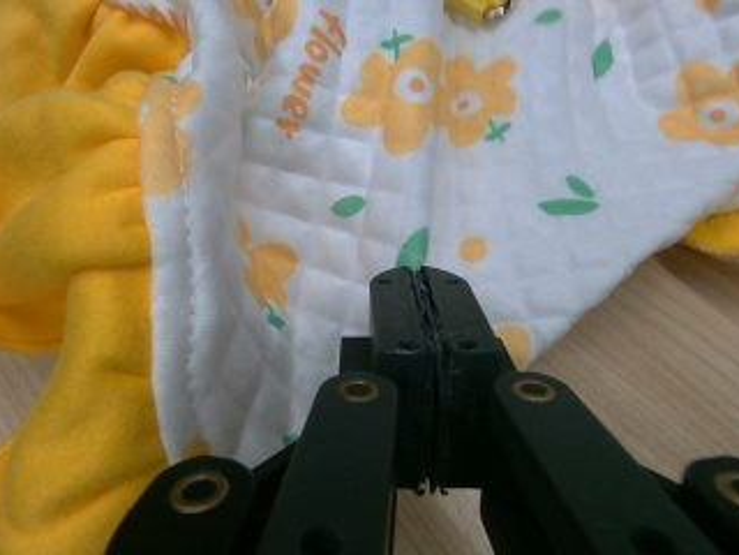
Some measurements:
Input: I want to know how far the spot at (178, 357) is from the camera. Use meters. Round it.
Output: 0.08
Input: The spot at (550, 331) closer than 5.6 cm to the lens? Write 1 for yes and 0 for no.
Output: 0
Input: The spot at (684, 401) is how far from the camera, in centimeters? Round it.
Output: 12
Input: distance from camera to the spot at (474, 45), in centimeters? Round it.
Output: 17
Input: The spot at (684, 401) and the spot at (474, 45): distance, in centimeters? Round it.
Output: 12
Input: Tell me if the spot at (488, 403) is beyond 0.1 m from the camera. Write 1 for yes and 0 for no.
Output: 0
